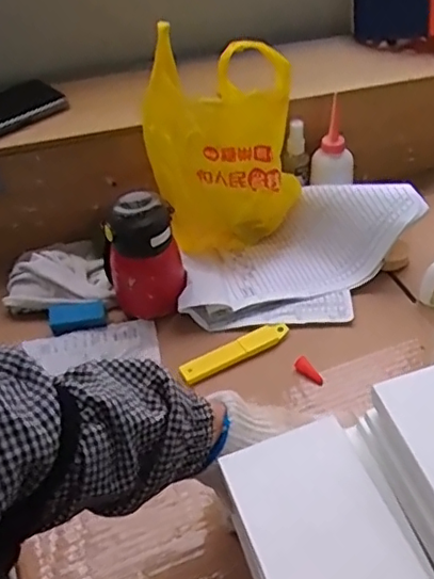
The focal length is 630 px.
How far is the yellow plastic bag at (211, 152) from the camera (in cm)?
73.0
